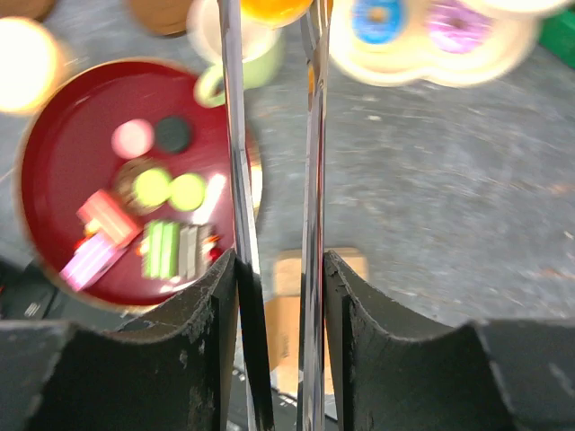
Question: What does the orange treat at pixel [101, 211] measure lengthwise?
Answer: 7.0 cm.

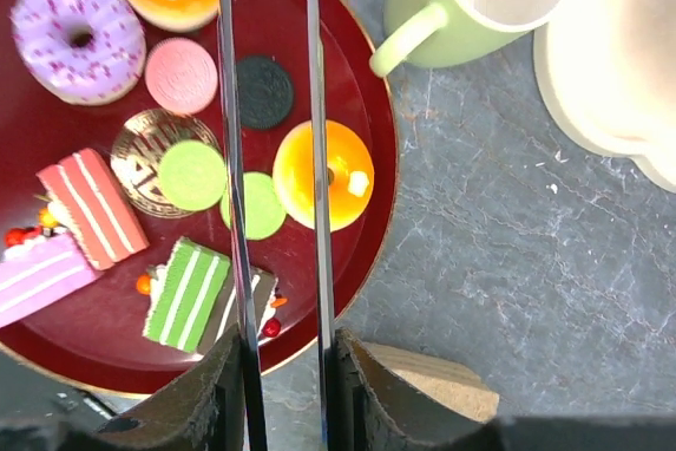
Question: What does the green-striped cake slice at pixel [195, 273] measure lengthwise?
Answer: 6.5 cm.

